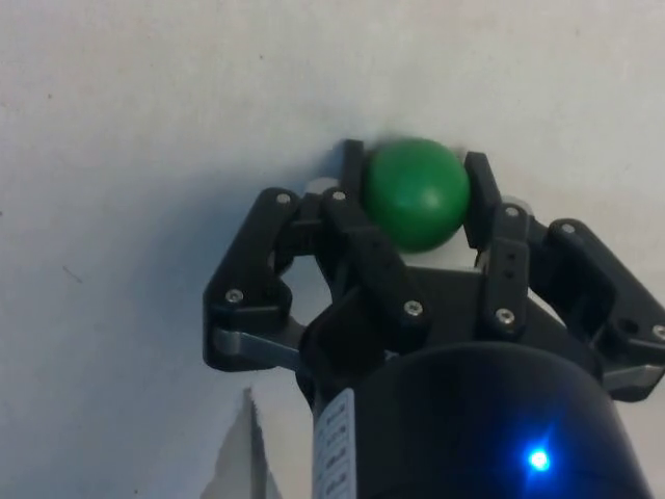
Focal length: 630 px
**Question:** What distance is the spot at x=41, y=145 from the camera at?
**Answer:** about 226 mm

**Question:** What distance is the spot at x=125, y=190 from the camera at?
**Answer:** about 242 mm

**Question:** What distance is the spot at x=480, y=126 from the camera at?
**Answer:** about 252 mm

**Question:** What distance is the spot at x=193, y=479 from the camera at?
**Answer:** about 353 mm

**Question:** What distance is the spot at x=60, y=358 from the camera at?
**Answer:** about 286 mm

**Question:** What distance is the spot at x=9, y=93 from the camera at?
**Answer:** about 213 mm

